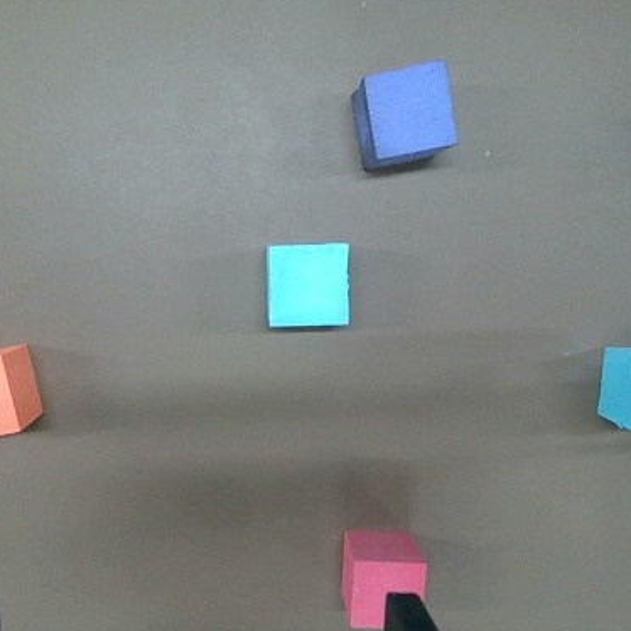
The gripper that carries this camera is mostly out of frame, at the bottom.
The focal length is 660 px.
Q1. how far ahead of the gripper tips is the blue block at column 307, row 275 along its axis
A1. roughly 332 mm

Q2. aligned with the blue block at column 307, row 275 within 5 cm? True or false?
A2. false

